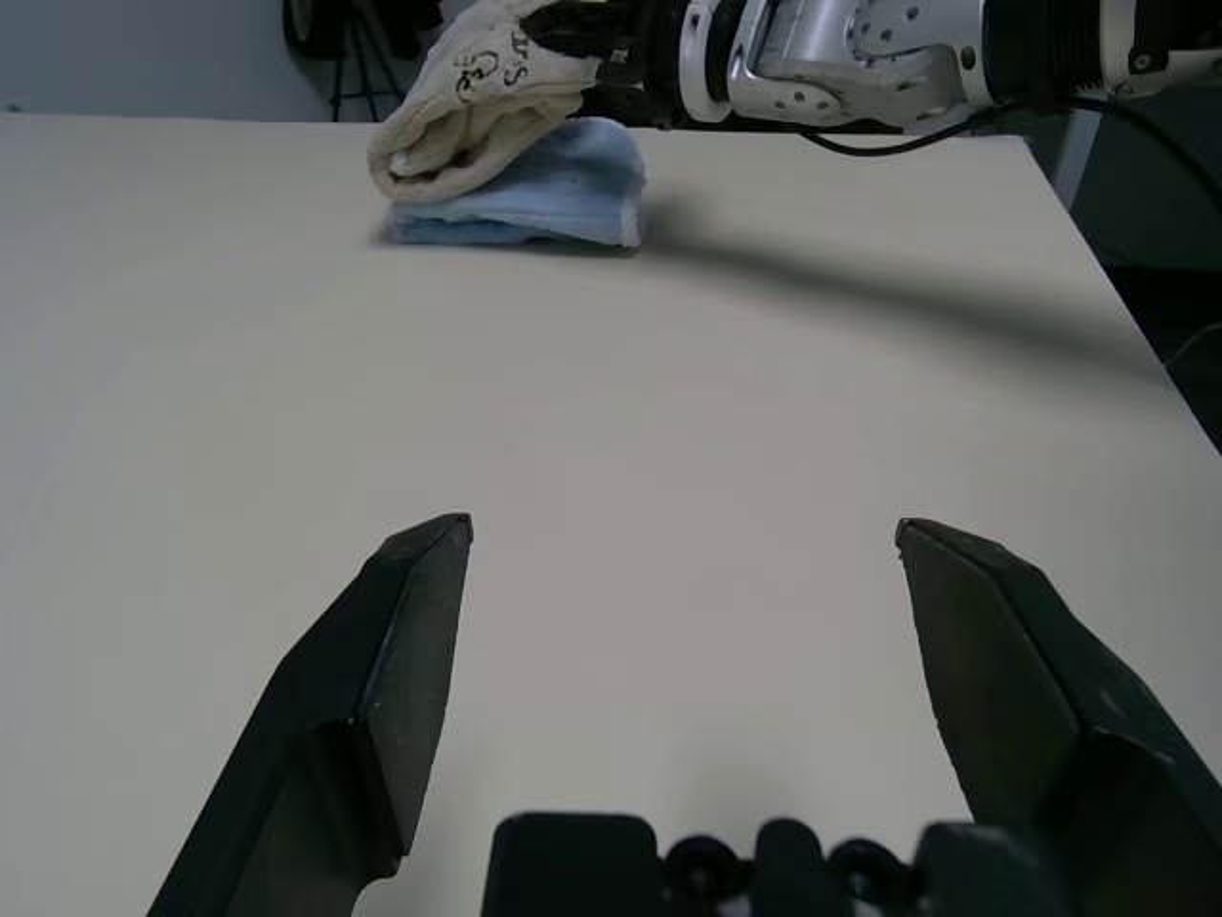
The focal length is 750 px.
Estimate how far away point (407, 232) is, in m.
0.539
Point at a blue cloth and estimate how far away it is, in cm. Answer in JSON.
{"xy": [526, 191], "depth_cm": 50.7}
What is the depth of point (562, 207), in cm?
49.8
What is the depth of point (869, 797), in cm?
19.1
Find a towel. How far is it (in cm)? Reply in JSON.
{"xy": [466, 94], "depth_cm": 44.8}
